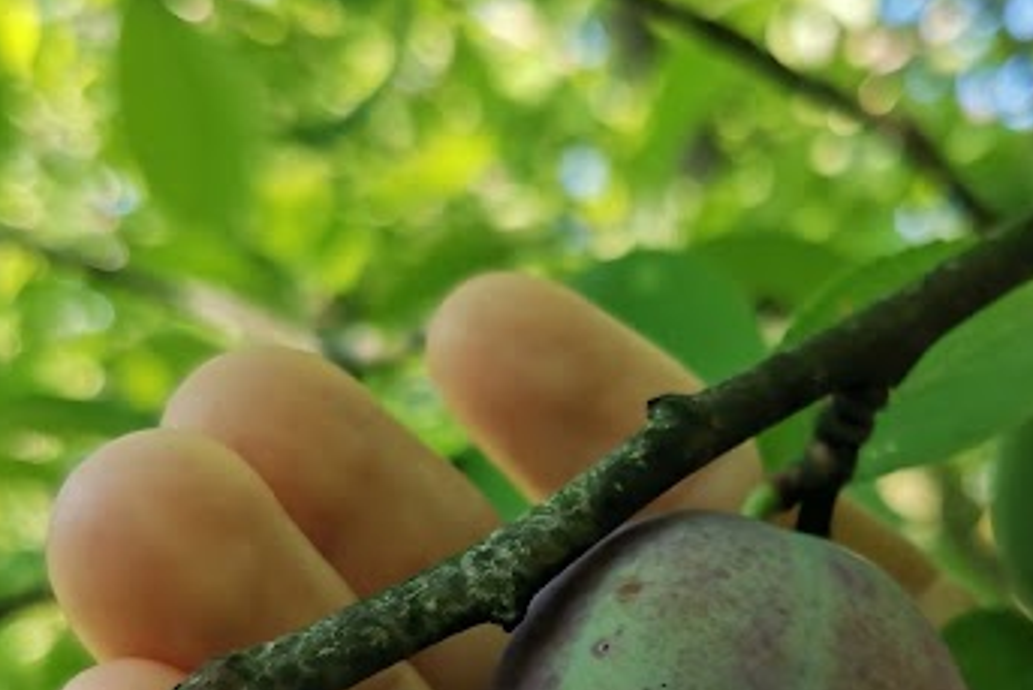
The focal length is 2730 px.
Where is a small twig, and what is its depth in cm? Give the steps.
Location: (829, 456)
Edges: (796, 525), (868, 387)
Size in the image = sqrt((868 - 796)^2 + (525 - 387)^2) = 156 px
Real size ≈ 1.3 cm
Distance = focal length * real size / size in the image = 2730 * 1.3 / 156 = 22.8 cm
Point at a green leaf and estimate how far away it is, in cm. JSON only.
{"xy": [1001, 369], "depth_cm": 23.2}
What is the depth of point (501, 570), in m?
0.197
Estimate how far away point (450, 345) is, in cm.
25.9
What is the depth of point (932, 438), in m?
0.231
